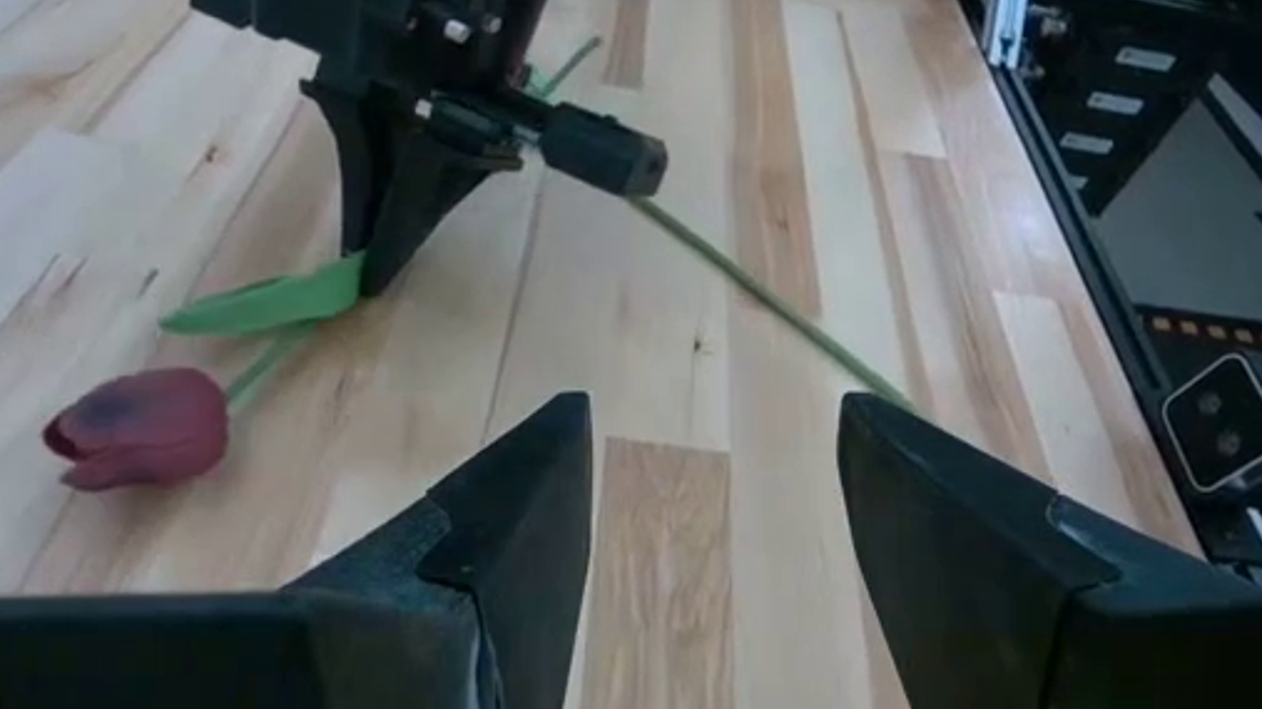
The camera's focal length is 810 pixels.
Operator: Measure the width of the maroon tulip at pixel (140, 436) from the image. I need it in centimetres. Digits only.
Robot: 3.4
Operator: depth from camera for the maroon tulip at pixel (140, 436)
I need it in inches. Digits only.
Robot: 9.3
